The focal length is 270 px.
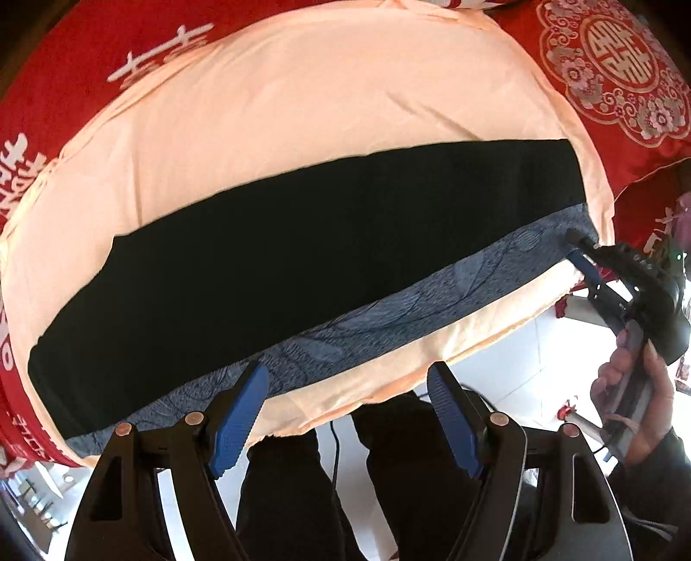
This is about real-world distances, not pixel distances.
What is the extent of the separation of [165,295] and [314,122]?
0.236 metres

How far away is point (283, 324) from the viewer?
236 mm

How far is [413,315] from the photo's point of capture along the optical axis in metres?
0.246

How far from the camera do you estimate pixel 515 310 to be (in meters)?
0.283

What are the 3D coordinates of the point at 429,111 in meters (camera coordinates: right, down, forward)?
(0.099, -0.215, 0.253)

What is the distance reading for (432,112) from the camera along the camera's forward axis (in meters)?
0.254

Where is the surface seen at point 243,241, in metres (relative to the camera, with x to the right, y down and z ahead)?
(-0.094, -0.046, 0.228)

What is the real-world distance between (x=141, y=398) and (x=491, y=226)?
0.432m

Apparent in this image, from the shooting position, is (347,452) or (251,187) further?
(347,452)

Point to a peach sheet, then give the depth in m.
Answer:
[302,108], 0.237 m

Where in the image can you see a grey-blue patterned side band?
(410, 302)

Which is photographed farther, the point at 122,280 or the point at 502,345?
the point at 502,345

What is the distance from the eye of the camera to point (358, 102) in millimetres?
243

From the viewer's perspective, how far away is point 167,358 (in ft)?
0.739

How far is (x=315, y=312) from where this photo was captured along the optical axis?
0.778ft

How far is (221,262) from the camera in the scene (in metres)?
0.227

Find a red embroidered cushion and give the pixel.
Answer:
(617, 73)

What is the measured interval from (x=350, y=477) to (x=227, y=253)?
2.947 ft

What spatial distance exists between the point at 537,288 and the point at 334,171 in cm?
28.4
